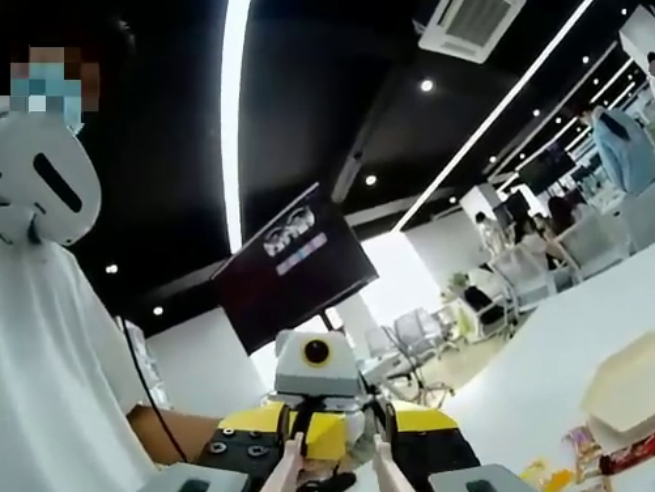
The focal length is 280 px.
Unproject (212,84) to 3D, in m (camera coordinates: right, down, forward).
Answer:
(-0.857, -1.224, 1.682)

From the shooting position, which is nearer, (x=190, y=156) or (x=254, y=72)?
(x=254, y=72)

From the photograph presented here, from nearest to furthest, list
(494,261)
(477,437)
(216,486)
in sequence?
(216,486) → (477,437) → (494,261)

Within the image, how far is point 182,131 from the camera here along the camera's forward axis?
1.905 m

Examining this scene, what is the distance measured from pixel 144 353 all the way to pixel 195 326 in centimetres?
148.6

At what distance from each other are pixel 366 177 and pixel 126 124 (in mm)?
3227

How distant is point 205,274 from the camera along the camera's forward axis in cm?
365.4

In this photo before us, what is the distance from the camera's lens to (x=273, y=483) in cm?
4.9

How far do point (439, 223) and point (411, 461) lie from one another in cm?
611.7

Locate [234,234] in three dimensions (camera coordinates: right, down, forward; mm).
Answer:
(-1002, -133, 2881)

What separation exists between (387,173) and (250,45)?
2.978 meters

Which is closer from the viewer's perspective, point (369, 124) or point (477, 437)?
point (477, 437)

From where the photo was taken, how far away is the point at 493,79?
2.726 meters

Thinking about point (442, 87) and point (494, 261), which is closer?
point (494, 261)

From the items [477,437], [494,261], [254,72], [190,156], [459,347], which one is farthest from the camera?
[459,347]

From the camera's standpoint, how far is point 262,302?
0.950m

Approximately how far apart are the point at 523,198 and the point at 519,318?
2.027 m

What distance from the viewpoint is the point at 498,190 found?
5.240 metres

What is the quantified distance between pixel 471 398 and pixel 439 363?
362.4cm

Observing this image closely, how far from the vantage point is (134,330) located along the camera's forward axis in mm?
2573

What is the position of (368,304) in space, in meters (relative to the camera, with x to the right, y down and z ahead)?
(0.761, 1.089, 5.076)

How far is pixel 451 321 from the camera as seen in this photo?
4104 mm

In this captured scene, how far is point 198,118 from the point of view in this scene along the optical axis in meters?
1.881
